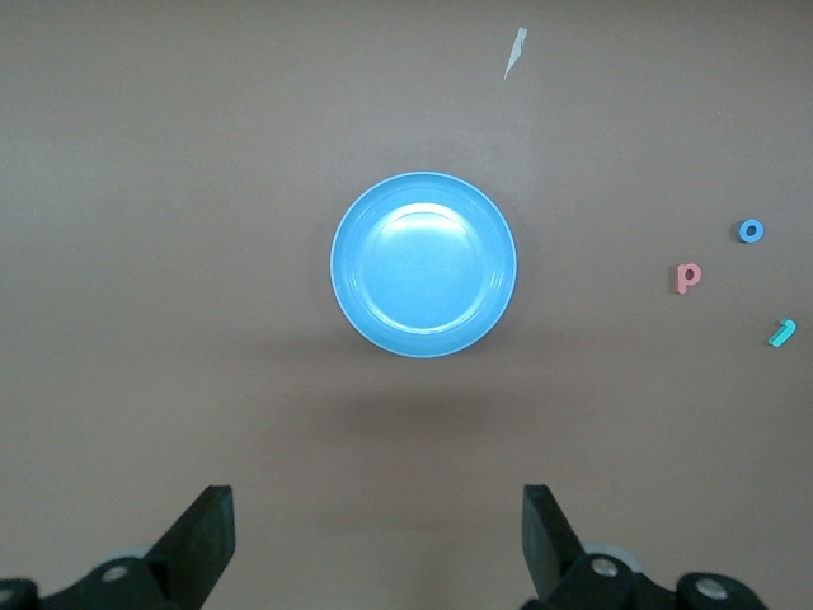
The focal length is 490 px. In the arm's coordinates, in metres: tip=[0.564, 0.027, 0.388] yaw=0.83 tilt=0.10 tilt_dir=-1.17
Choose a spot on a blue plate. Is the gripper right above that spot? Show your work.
Blue plate: pixel (424, 254)
Going straight down, the gripper lands at: (415, 305)
Error right in the picture: about 0.010 m
Error up in the picture: about 0.055 m
Picture right, in the arm's axes = (cos(yaw), sin(yaw)) = (cos(0.83), sin(0.83)) = (0.675, 0.738)
Picture up, in the arm's axes = (-sin(yaw), cos(yaw)) = (-0.738, 0.675)
Move = error right * picture right + error up * picture up = 0.010 * (0.675, 0.738) + 0.055 * (-0.738, 0.675) = (-0.034, 0.045) m
New position = tip + move = (0.564, 0.027) + (-0.034, 0.045) = (0.530, 0.072) m
Distance to move = sqrt((-0.034)^2 + 0.045^2) = 0.056 m
Lined up (within 0.02 m)? 0.056 >= 0.02, so no
